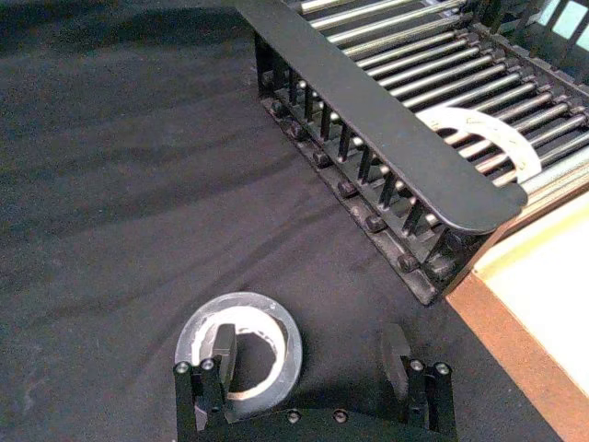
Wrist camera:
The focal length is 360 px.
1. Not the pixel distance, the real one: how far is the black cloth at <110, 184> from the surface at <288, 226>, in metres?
About 0.136 metres.
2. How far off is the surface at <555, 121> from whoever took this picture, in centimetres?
About 29.4 centimetres.
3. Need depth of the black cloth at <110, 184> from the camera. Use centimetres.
About 26.3 centimetres.
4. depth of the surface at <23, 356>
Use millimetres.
About 194 millimetres.
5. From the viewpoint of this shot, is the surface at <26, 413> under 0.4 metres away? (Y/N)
Y.
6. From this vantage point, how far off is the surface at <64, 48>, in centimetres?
About 36.8 centimetres.
